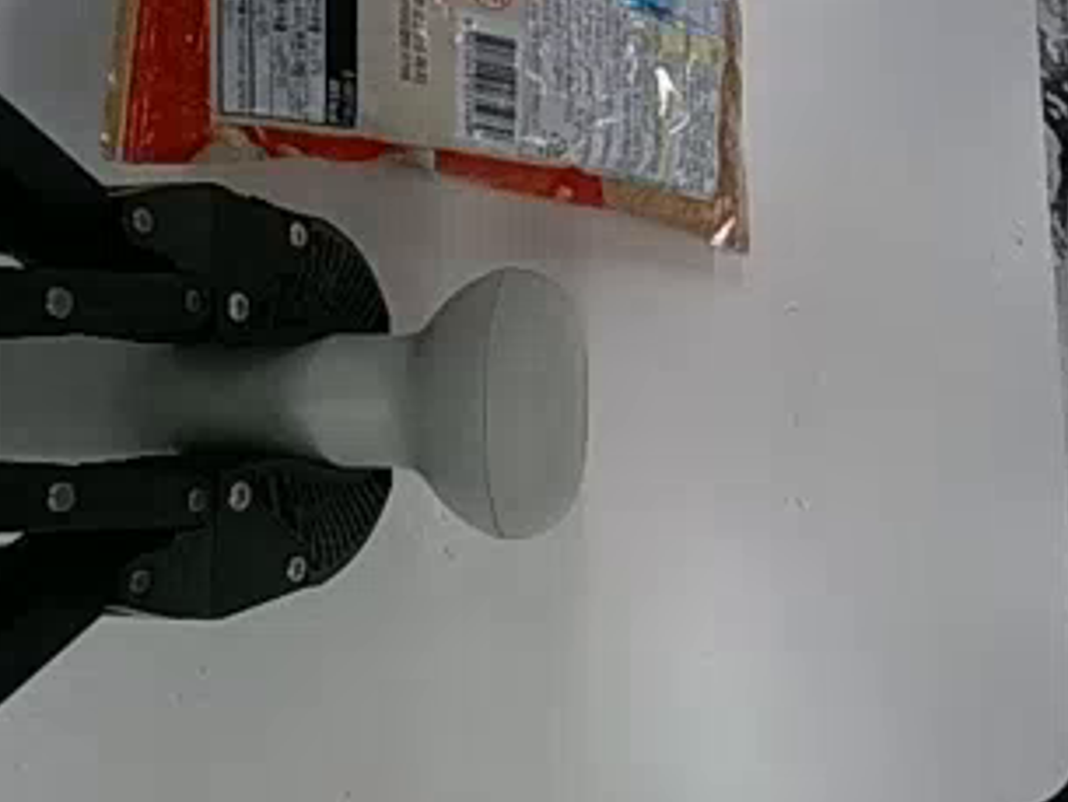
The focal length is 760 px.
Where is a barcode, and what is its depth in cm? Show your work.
Pixel: (488, 61)
Edge pixels: (490, 36), (490, 141)
Apparent size = 141 - 36 = 105 px
True size ≈ 3.2 cm
Depth = focal length · true size / apparent size = 760 · 3.2 / 105 = 23.2 cm
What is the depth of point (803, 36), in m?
0.372
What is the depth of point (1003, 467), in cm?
42.6
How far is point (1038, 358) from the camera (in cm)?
44.9
